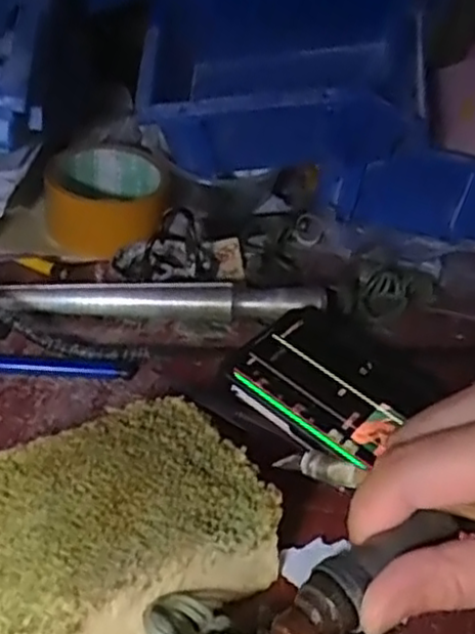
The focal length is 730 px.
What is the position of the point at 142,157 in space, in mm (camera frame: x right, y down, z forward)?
(-70, -116, 546)

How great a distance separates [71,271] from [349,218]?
21.2 cm

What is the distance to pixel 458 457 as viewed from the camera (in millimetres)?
222

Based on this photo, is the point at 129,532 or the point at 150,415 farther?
the point at 150,415

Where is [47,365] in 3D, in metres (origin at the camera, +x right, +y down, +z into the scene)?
(-0.107, 0.027, 0.407)

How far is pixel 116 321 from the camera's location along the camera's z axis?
457mm

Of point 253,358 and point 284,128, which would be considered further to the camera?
point 284,128

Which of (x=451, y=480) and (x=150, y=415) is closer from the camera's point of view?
(x=451, y=480)

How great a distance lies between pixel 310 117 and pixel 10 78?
7.04 inches

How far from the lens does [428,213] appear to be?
58.6cm

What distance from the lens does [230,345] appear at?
45.6cm

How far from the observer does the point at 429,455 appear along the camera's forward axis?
0.227 metres

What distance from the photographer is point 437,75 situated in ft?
1.742

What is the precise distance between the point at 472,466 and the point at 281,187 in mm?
418

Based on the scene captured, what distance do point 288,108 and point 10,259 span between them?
202 millimetres

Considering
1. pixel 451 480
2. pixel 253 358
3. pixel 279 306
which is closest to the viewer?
pixel 451 480

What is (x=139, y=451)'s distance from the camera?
0.307 metres

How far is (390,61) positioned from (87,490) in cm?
33.4

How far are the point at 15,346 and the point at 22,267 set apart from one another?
83 mm

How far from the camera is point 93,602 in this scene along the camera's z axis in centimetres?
24.7

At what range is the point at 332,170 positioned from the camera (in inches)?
20.62

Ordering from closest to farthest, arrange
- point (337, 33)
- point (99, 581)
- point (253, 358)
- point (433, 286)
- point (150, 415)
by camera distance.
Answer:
1. point (99, 581)
2. point (150, 415)
3. point (253, 358)
4. point (433, 286)
5. point (337, 33)

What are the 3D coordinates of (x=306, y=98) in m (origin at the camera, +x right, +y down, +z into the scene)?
(0.040, -0.126, 0.441)
